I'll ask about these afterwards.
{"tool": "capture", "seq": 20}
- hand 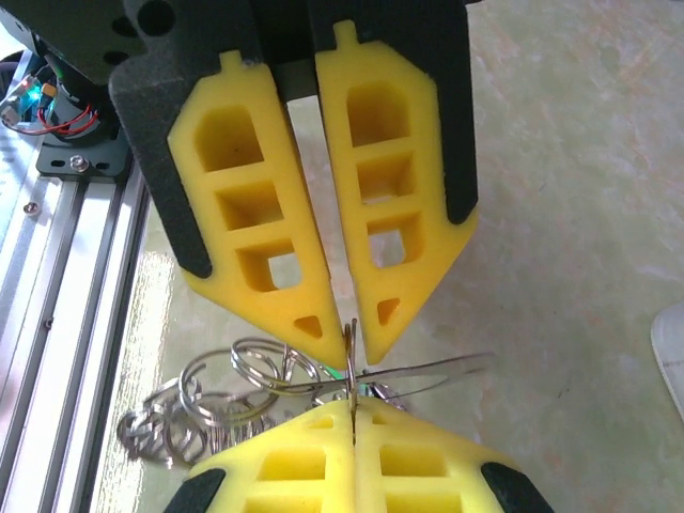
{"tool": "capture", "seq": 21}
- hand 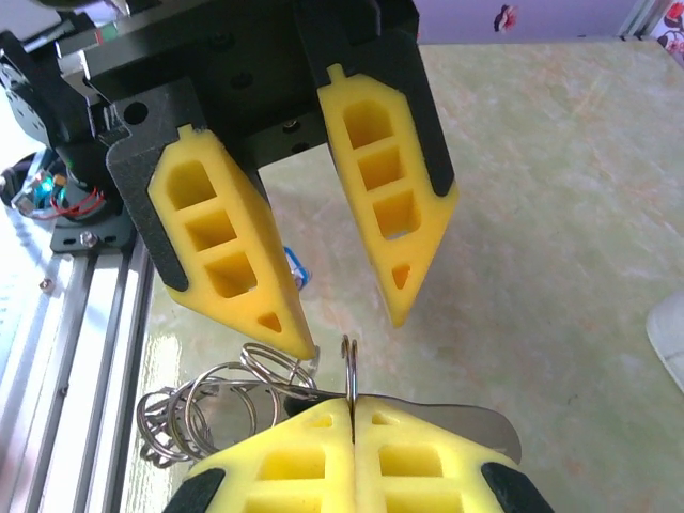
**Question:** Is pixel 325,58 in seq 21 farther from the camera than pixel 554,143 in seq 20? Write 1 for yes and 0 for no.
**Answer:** 0

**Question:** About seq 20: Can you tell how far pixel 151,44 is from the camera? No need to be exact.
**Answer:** ~7 centimeters.

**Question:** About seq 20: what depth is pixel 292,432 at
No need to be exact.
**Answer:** ~7 centimeters.

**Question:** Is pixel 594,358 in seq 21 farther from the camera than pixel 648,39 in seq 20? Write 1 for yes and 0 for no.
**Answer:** 0

